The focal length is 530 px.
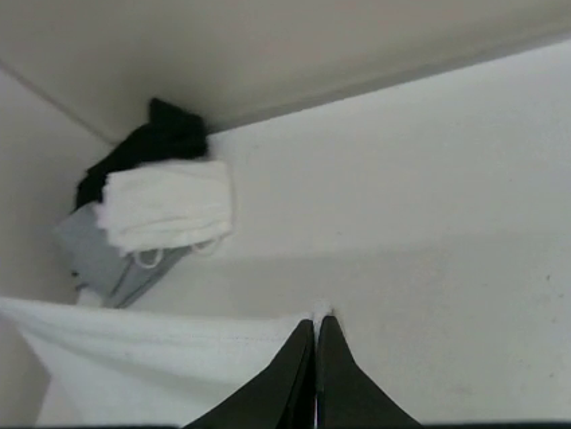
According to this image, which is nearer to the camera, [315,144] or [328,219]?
[328,219]

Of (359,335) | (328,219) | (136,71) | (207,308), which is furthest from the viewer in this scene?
(136,71)

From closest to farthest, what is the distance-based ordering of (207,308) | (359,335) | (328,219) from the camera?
1. (359,335)
2. (328,219)
3. (207,308)

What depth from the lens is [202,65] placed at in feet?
2.48

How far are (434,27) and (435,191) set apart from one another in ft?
0.65

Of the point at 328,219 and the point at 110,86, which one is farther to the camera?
the point at 110,86

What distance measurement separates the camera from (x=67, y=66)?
2.714 feet

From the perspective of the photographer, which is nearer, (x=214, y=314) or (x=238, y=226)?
(x=214, y=314)

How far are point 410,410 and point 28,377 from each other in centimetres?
62.7

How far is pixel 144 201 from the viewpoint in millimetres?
728

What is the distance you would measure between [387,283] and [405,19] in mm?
303

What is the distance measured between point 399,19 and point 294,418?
0.60 m

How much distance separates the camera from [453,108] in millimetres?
596

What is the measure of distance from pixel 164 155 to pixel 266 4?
267 mm

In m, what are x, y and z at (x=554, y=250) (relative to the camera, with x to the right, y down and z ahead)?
(0.241, 0.032, 0.452)

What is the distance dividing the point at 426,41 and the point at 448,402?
0.42 meters

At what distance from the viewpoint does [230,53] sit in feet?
2.37

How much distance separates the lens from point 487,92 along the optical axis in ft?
1.90

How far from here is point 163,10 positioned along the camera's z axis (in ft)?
2.23

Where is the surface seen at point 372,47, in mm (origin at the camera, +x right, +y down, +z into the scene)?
(108, -203, 658)

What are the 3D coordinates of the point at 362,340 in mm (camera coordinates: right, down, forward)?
(77, 127, 521)

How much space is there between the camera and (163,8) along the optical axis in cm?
67.9

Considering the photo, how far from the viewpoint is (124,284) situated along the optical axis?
76.0 centimetres
